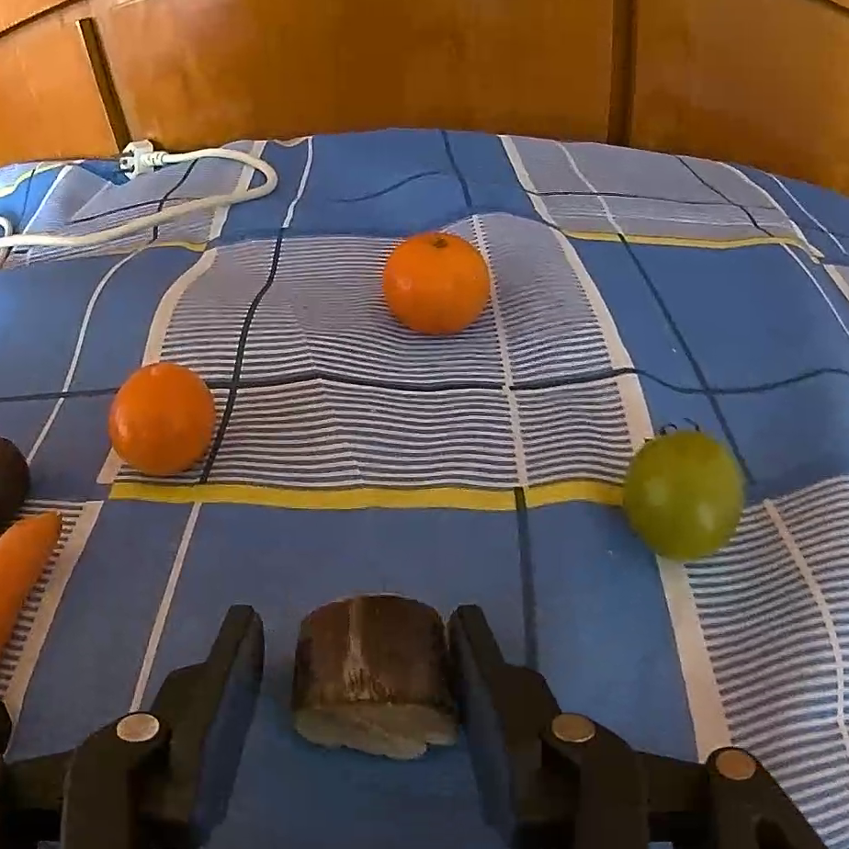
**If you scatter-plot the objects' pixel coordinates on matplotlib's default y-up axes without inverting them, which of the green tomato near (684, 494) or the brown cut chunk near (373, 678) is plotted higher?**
the brown cut chunk

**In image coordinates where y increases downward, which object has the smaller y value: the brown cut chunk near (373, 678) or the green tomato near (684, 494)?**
the green tomato

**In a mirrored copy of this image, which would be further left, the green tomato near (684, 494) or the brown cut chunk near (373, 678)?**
the green tomato

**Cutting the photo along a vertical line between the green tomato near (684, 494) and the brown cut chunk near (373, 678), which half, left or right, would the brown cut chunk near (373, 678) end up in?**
left

